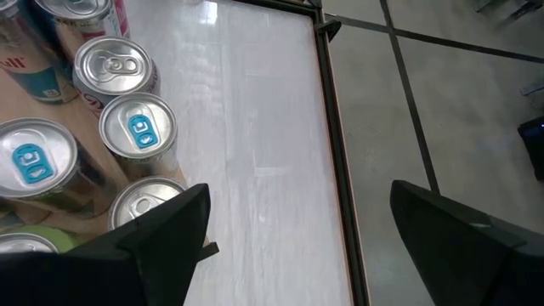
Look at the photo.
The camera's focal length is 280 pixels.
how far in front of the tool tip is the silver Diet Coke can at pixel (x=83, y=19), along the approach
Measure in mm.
142 millimetres
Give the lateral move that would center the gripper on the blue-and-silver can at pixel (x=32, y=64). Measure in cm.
21.8 centimetres left
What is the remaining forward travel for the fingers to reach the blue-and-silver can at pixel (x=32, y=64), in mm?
152 millimetres
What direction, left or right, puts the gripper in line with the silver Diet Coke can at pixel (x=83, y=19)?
left
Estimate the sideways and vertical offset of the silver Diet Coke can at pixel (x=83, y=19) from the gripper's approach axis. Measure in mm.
159 millimetres left and 77 millimetres up
